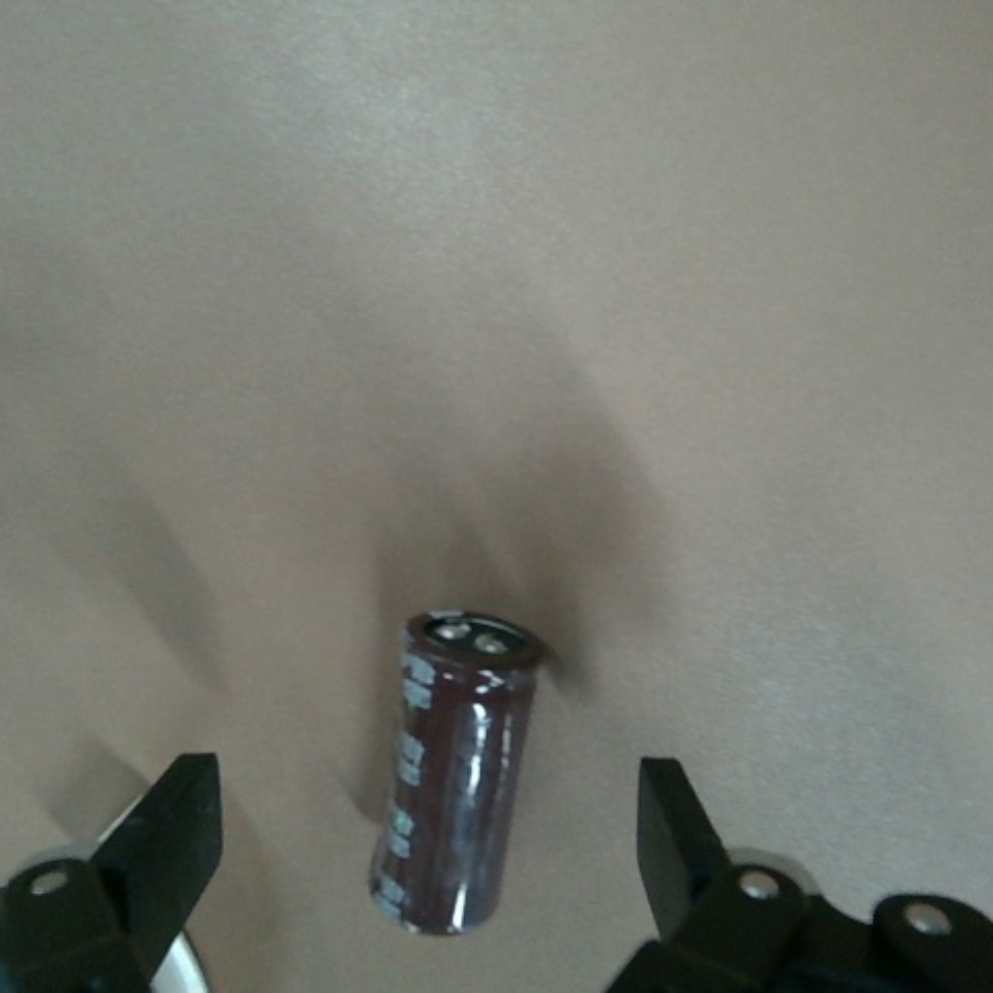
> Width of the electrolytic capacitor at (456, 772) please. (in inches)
around 1.0 in
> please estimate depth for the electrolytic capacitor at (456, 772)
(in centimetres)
around 15.9 cm
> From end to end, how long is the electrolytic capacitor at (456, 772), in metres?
around 0.067 m
